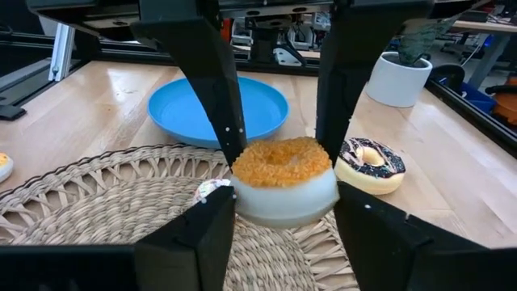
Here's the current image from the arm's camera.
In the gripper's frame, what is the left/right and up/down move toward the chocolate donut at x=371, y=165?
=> 11.0 centimeters right, then 6.1 centimeters down
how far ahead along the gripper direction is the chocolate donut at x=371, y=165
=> 16.8 centimeters
